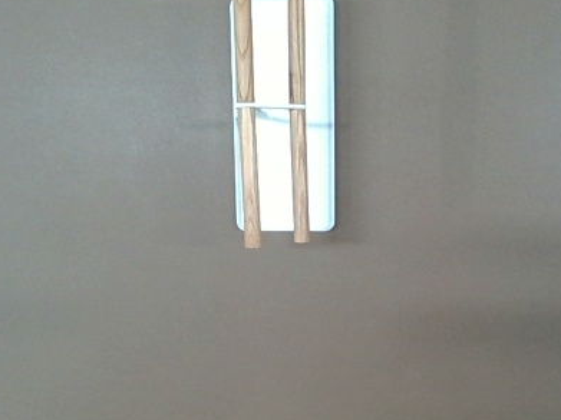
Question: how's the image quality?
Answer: A bit soft and grainy, with blown-out highlights.

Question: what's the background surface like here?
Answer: It's a plain, flat grey-brown surface.

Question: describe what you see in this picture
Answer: Two wooden rods lie lengthwise over a white rectangular tray-like object with a thin white crosspiece, against a plain grey-brown surface.

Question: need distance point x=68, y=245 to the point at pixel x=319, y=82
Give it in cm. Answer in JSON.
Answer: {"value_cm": 33.1}

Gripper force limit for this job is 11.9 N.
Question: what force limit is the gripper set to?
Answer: The gripper force limit is 11.9 N.

